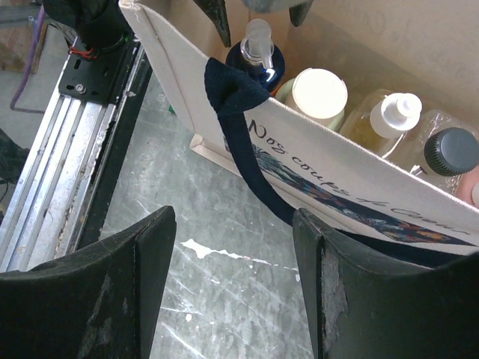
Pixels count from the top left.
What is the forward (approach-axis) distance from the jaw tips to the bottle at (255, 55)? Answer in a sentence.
The forward distance from the fingertips along the gripper's axis to the bottle at (255, 55) is 148 mm.
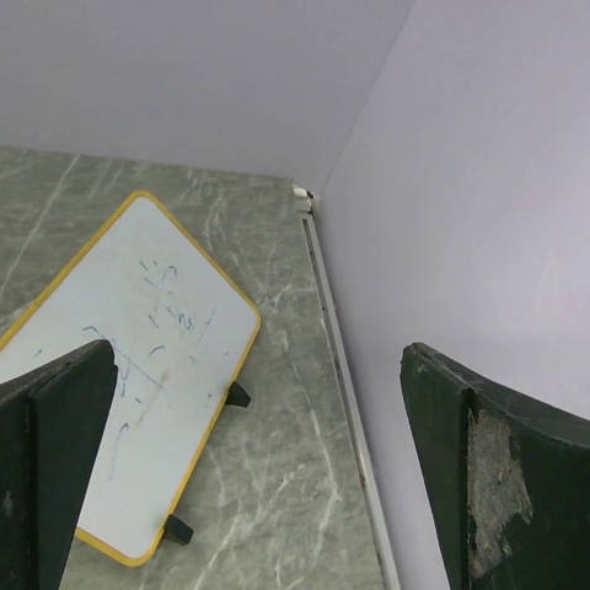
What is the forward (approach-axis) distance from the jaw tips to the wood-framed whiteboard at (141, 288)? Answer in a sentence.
The forward distance from the fingertips along the gripper's axis to the wood-framed whiteboard at (141, 288) is 221 mm.
